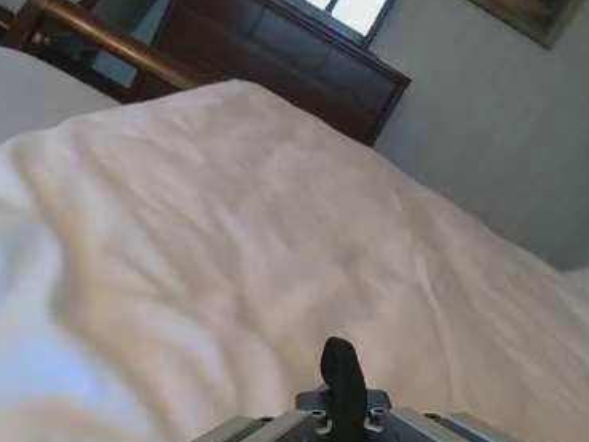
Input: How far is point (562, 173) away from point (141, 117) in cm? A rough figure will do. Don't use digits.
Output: three hundred twenty-one centimetres
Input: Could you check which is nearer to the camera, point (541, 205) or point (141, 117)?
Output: point (141, 117)
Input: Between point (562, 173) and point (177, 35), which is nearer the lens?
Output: point (177, 35)
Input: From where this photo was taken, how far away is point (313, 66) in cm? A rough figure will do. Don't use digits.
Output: two hundred ninety-eight centimetres
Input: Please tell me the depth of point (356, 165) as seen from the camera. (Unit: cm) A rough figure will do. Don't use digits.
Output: one hundred seventeen centimetres
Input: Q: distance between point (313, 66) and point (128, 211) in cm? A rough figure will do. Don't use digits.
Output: two hundred sixty-six centimetres
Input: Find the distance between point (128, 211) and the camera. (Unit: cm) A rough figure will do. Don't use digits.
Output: forty-three centimetres
